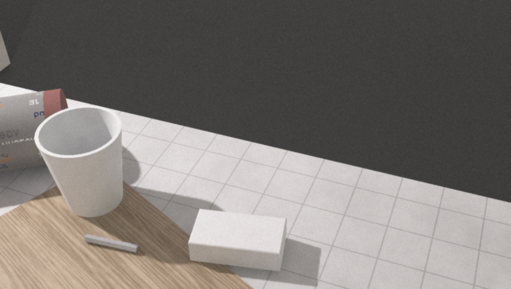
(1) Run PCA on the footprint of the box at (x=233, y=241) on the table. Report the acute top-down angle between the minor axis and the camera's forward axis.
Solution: 10 degrees.
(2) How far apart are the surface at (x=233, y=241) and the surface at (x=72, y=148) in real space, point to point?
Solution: 18 centimetres.
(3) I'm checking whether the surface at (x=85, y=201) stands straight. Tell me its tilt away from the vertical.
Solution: 8 degrees.
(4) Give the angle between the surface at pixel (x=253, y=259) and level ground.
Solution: 90 degrees.
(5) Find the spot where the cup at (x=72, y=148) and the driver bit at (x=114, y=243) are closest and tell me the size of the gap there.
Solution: 2 centimetres.
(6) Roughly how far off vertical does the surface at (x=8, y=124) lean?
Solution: 49 degrees.
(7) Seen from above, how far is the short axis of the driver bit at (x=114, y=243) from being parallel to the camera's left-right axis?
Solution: 73 degrees.
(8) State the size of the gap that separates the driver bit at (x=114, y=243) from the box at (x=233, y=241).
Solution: 4 centimetres.
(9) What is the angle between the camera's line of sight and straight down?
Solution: 51 degrees.
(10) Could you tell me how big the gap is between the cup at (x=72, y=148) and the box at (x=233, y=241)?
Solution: 8 centimetres.
